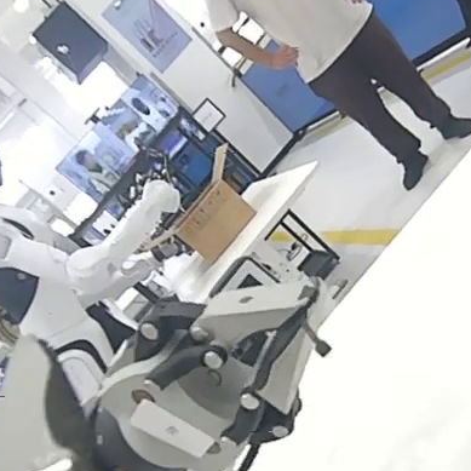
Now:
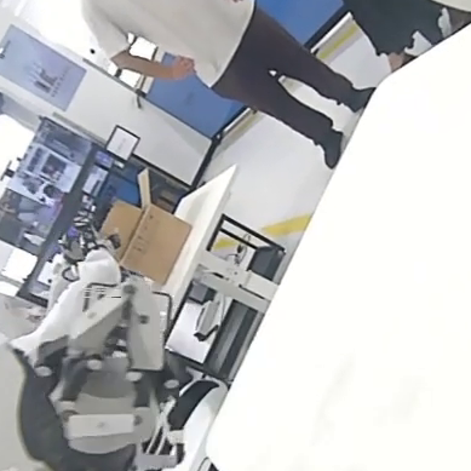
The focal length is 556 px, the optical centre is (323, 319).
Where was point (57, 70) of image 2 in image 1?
[165, 33]
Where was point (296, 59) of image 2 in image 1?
[400, 74]
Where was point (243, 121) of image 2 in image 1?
[330, 123]
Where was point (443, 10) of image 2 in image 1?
out of view
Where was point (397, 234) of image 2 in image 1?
out of view
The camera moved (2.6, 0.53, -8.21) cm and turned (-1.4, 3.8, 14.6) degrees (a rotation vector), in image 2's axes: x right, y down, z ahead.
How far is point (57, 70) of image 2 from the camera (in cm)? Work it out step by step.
In image 1: (165, 33)
Lens distortion: too large to triangulate
Estimated depth ≈ 439.7 cm
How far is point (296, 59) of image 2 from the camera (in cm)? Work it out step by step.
In image 1: (400, 74)
Lens distortion: small
Without the rotation = (400, 74) rotated by (1.4, -3.8, -14.6) degrees = (297, 52)
Shift in y = 52 - 59 = -7 px, too small to triangulate
Estimated depth ≈ 228.8 cm
